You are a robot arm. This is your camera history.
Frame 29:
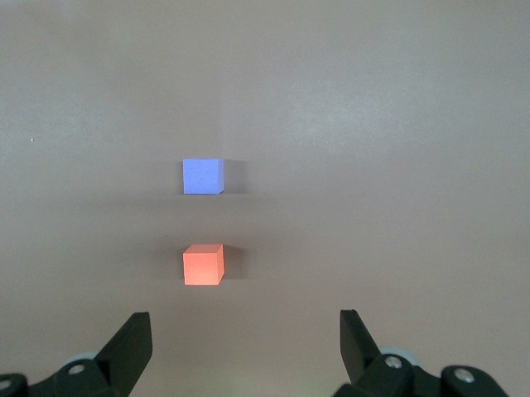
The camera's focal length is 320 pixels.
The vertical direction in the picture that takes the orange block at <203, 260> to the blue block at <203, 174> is up.
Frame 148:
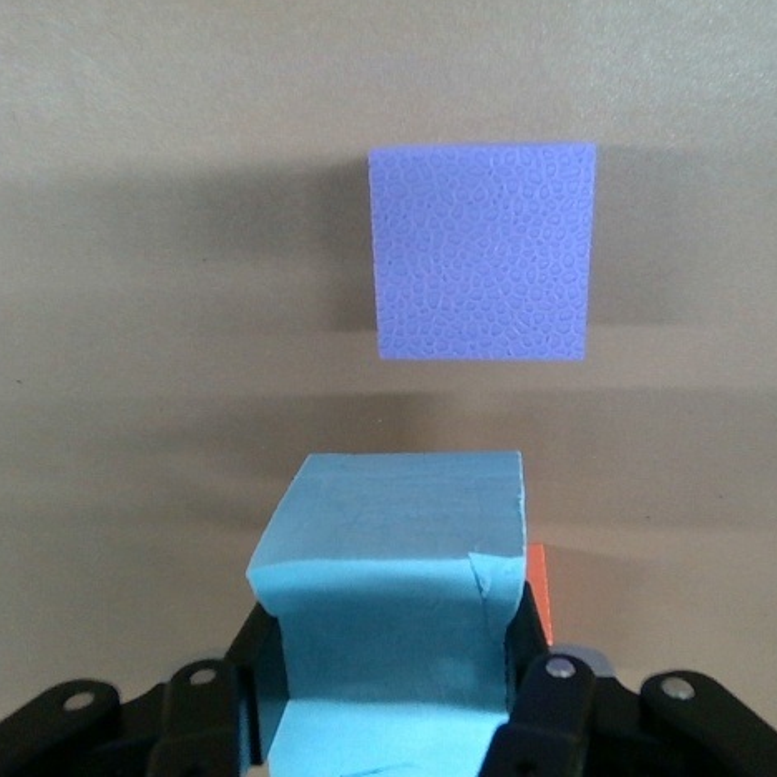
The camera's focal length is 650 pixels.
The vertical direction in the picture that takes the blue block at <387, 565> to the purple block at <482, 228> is up.
